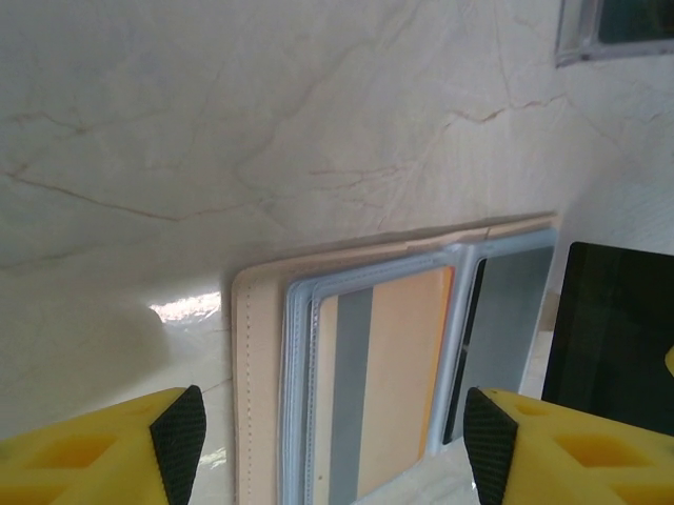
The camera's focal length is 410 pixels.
Looking at this photo, what's the depth of the point at (131, 75) in cm? Just the number.

8.0

Which sits further from the lens, the point at (222, 363) or the point at (108, 41)?

point at (222, 363)

Ranking the point at (179, 408) and the point at (615, 95) by distance from the camera, which comes out farther?

point at (615, 95)

Between the point at (85, 440) and the point at (646, 118), which is nearer the lens?

point at (85, 440)

If you stretched a string from the point at (85, 440) straight to the point at (179, 408), how long would it be in cm? Just the number.

1.6

